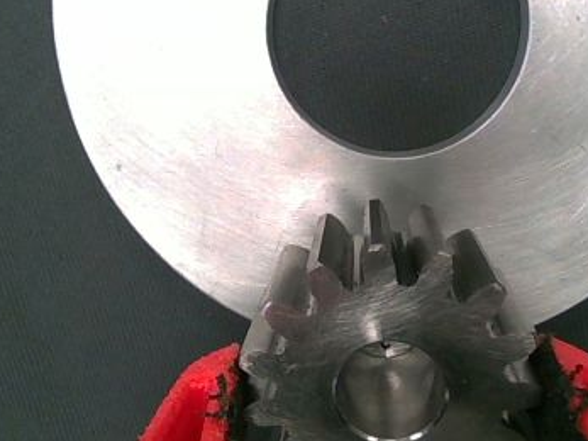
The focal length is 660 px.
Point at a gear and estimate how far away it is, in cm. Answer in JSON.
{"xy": [365, 404], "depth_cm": 9.3}
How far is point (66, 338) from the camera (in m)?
0.148
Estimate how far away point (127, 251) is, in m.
0.142
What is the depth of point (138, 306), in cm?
14.6
